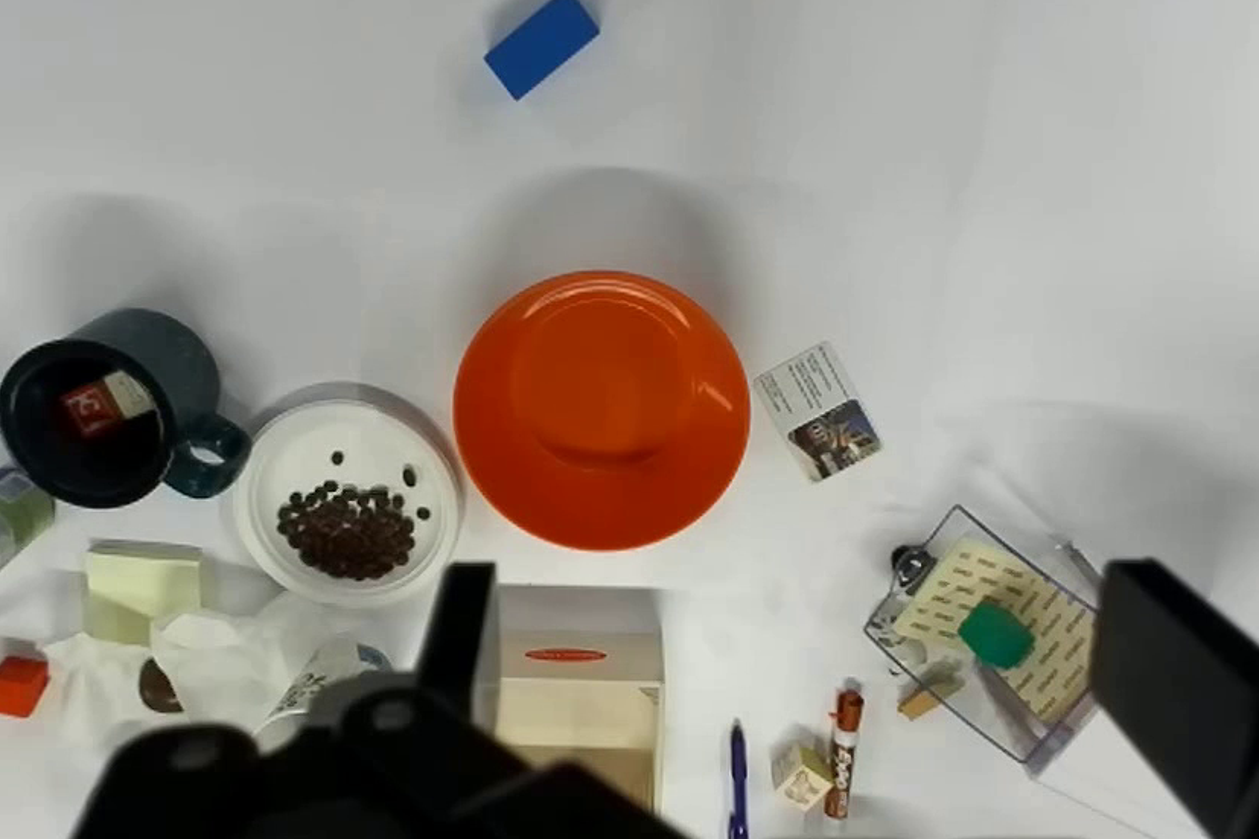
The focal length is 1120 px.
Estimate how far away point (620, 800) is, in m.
0.10
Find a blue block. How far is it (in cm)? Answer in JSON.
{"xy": [542, 41], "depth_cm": 59.1}
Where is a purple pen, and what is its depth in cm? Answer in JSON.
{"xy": [739, 794], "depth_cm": 81.7}
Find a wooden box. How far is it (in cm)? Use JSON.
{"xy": [580, 657], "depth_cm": 74.2}
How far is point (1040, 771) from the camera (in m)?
0.63
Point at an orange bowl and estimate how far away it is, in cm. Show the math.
Position in the image: (603, 410)
Edge pixels: (451, 410), (751, 410)
Apparent size = 751 - 451 = 300 px
Physical size ~ 17.7 cm
Distance = focal length * physical size / apparent size = 1120 * 17.7 / 300 = 66.1 cm
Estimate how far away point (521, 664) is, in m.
0.73
